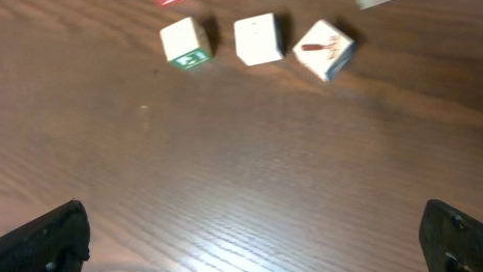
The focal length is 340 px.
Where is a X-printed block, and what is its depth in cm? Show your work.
Location: (183, 36)
Edges: (175, 23), (195, 66)
Size in pixels = sqrt((195 - 175)^2 + (66 - 23)^2) = 47 px
Actual size: about 4.0 cm
Depth = focal length * actual size / size in pixels = 340 * 4.0 / 47 = 28.9 cm
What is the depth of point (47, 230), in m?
0.076
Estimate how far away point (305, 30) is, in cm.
28.1
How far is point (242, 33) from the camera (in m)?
0.264
